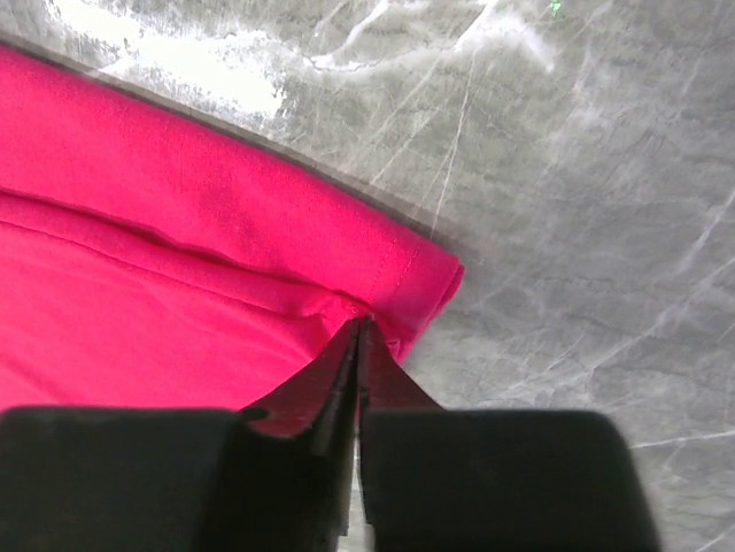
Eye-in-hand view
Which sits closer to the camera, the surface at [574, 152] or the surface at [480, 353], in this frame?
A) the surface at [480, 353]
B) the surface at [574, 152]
B

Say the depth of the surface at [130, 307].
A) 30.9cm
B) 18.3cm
B

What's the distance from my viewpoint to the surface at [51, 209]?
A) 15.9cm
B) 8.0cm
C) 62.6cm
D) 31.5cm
A

